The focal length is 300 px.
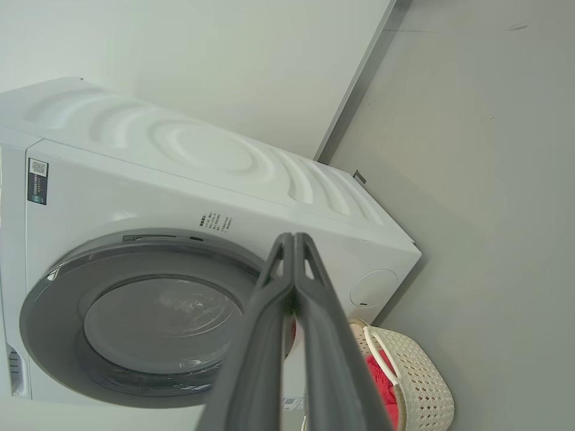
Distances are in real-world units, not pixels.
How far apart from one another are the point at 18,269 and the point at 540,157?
83.3cm

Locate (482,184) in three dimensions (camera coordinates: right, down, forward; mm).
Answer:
(362, -58, 550)

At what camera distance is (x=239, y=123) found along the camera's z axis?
1017mm

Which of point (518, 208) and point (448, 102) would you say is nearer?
point (518, 208)

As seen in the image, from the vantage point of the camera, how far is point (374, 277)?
59.5cm

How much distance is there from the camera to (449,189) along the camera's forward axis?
617 millimetres

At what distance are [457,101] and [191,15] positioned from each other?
73.8 cm

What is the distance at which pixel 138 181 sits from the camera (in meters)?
0.41

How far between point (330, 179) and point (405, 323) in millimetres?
415

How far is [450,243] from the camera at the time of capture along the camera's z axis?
0.57 m

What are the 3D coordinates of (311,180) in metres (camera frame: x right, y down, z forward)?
(0.059, -0.086, 0.743)

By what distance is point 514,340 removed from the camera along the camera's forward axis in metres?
0.42

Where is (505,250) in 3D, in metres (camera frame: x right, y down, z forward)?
(0.357, 0.057, 0.475)

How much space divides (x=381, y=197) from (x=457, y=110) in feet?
0.89

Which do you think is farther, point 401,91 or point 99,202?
point 401,91

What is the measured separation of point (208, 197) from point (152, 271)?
14.5 centimetres

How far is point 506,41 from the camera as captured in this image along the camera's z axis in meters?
0.58

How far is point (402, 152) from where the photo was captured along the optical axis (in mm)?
790

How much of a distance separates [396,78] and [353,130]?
22.4 cm

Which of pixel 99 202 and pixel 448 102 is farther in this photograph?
pixel 448 102

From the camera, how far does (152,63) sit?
0.89 meters
